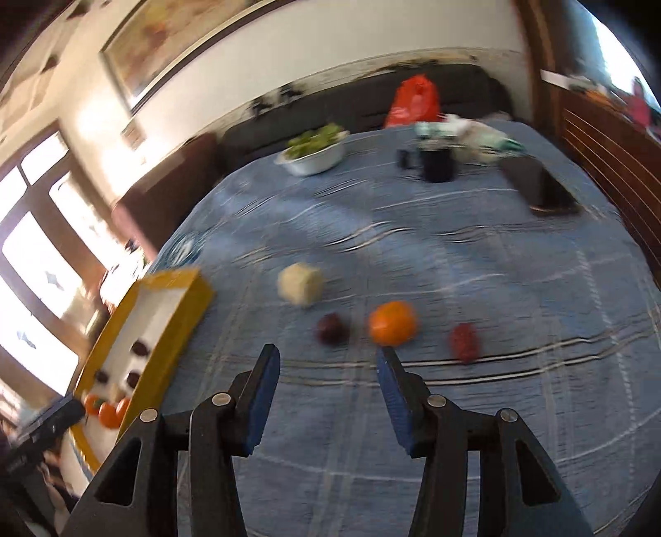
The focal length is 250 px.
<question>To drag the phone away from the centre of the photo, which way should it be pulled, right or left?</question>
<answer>Right</answer>
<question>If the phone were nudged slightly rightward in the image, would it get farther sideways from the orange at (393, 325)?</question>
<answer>Yes</answer>
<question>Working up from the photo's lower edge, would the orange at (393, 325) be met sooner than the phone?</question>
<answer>Yes</answer>
